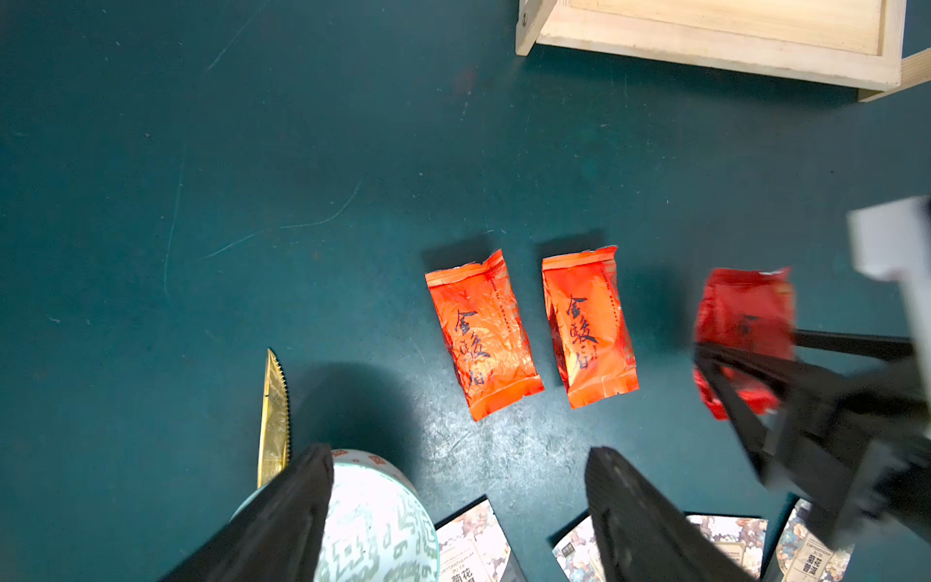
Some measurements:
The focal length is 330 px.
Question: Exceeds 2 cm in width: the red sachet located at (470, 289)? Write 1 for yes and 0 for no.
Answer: 1

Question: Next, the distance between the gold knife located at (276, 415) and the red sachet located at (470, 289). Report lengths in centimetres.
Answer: About 15.2 cm, straight-line.

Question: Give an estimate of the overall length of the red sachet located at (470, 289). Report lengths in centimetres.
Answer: I'd guess 9.3 cm.

